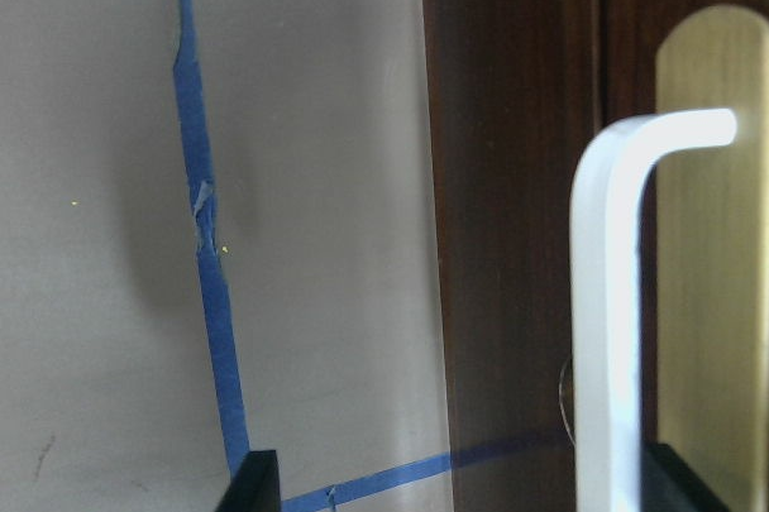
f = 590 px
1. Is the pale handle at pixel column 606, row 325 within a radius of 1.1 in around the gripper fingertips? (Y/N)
N
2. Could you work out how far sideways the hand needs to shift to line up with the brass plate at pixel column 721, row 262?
Close to 5.7 cm to the right.
